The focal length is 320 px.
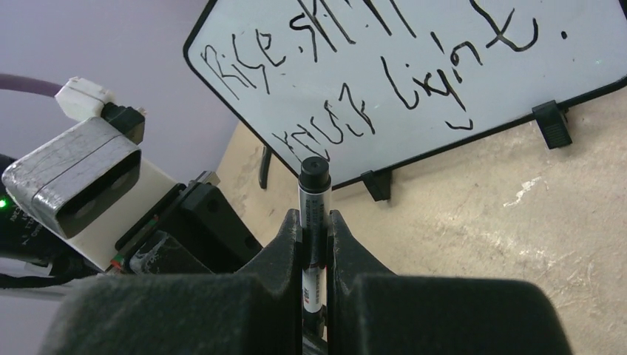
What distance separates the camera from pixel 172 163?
0.763 meters

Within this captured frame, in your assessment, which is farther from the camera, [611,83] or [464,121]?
[464,121]

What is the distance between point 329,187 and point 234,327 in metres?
0.077

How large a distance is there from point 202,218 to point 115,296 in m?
0.147

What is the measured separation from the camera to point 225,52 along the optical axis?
0.279 meters

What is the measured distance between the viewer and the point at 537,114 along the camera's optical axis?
202 mm

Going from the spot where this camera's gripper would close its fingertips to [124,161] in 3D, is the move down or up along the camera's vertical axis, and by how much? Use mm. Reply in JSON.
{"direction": "up", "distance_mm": 35}

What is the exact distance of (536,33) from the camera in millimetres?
180

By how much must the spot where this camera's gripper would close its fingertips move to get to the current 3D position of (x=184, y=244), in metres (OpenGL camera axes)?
(-0.072, -0.008, -0.025)

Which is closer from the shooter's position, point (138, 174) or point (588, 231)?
point (138, 174)

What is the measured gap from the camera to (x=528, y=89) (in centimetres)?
20.2

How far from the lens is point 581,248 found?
18.8 centimetres

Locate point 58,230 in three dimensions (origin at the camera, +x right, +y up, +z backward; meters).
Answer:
(-0.108, -0.020, -0.130)

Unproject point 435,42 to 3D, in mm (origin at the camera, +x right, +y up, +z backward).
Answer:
(75, 90, -206)

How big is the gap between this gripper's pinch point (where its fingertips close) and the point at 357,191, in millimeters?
216

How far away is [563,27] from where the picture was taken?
17.4 cm

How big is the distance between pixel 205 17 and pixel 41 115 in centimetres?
57.8

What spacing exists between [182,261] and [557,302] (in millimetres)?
215

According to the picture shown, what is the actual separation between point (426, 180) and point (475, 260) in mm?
84

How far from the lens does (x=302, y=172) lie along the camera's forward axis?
0.333 ft

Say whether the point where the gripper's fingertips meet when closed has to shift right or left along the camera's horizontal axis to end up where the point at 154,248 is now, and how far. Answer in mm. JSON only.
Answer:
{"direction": "left", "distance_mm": 78}

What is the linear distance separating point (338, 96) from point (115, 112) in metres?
0.166

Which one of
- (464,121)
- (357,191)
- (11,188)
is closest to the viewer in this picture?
(11,188)

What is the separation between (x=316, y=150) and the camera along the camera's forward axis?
1.061ft

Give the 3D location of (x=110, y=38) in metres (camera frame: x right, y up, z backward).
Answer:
(-0.425, 0.290, -0.643)

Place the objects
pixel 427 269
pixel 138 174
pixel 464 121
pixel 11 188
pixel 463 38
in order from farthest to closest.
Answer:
pixel 427 269 → pixel 464 121 → pixel 463 38 → pixel 138 174 → pixel 11 188

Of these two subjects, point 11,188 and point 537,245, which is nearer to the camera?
point 11,188
